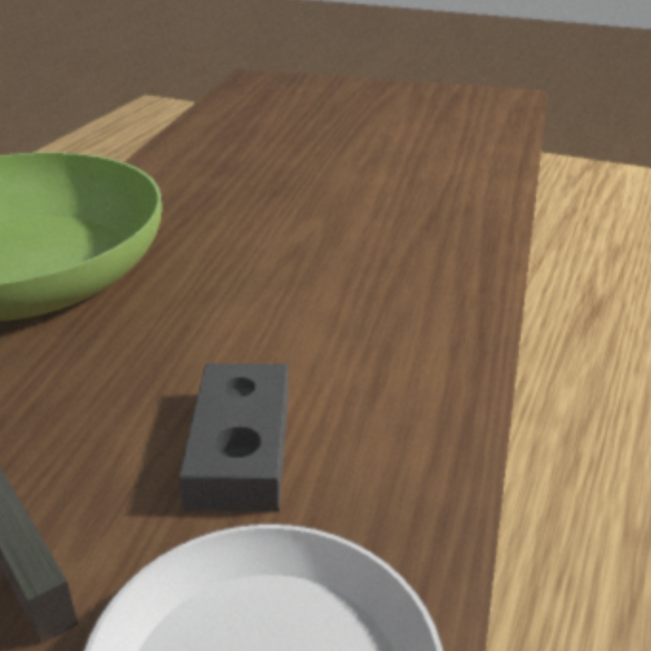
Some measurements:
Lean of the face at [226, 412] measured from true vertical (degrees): 90 degrees
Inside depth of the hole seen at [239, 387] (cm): 0.5 centimeters
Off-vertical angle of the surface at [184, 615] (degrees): 89 degrees
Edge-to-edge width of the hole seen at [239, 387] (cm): 1.2 centimeters
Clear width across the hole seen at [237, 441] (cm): 1.6 centimeters
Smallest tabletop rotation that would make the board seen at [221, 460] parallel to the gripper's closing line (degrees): 89 degrees
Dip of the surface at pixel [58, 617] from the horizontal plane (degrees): 90 degrees
